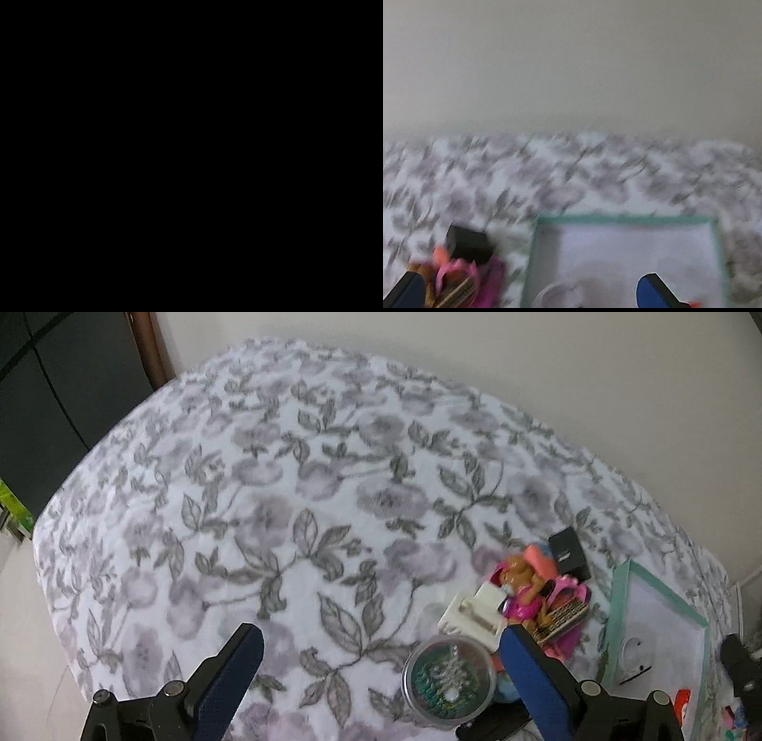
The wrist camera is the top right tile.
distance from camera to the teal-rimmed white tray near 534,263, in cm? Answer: 28 centimeters
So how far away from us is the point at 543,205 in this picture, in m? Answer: 0.35 meters
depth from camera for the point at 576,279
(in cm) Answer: 26 centimeters
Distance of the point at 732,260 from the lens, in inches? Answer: 11 inches
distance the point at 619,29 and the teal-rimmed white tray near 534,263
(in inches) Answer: 15 inches
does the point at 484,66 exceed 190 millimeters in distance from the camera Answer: yes
